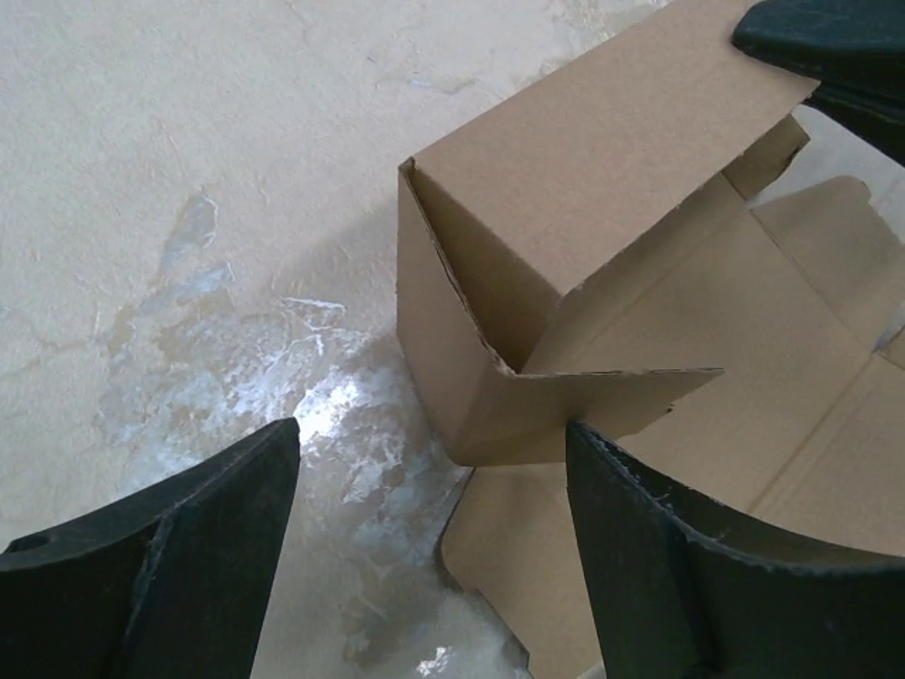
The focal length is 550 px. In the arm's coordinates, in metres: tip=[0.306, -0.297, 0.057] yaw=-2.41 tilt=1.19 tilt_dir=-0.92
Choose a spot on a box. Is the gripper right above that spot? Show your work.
Box: pixel (535, 255)
Spot straight below the gripper: (408, 459)
Error right in the image ≈ 0.011 m
Error up in the image ≈ 0.026 m
Image right, in the arm's axes = (cos(yaw), sin(yaw)) = (cos(-2.41), sin(-2.41)) = (-0.744, -0.668)
Image up, in the arm's axes = (-sin(yaw), cos(yaw)) = (0.668, -0.744)
Move = error right * image right + error up * image up = 0.011 * (-0.744, -0.668) + 0.026 * (0.668, -0.744) = (0.009, -0.027) m
Target = tip + move = (0.306, -0.297) + (0.009, -0.027) = (0.315, -0.324) m
Length of the move = sqrt(0.009^2 + (-0.027)^2) = 0.028 m
Lined up (within 0.02 m)? 0.028 >= 0.02, so no
